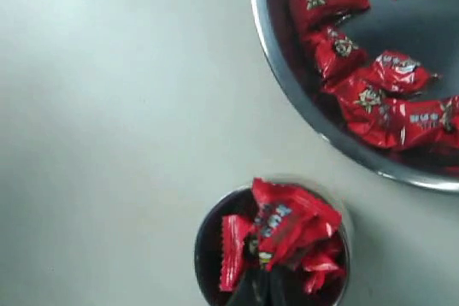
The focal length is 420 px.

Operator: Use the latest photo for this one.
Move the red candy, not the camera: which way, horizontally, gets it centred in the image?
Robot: left
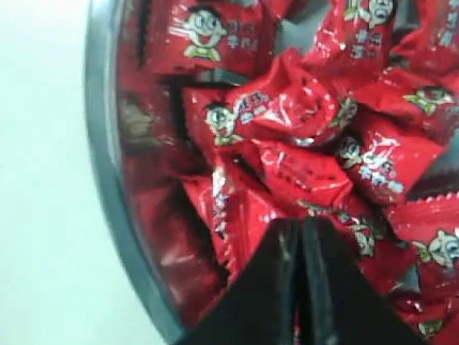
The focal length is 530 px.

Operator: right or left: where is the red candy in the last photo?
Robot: right
